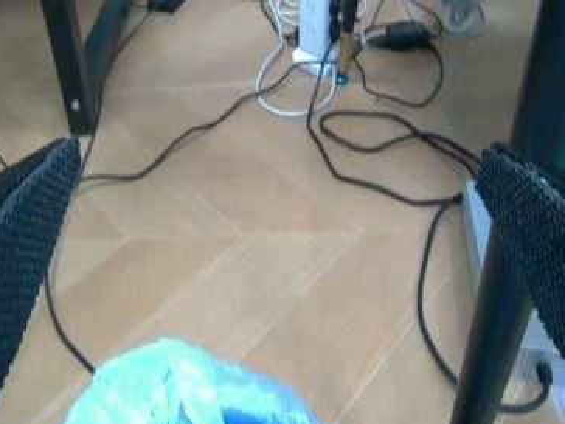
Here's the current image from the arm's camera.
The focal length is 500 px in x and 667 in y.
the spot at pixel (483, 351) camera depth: 16.1 inches
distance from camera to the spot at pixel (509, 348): 15.8 inches
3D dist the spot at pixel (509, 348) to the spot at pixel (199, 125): 29.5 inches
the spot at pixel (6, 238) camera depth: 3.6 inches
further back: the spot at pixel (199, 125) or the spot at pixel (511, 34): The spot at pixel (511, 34)
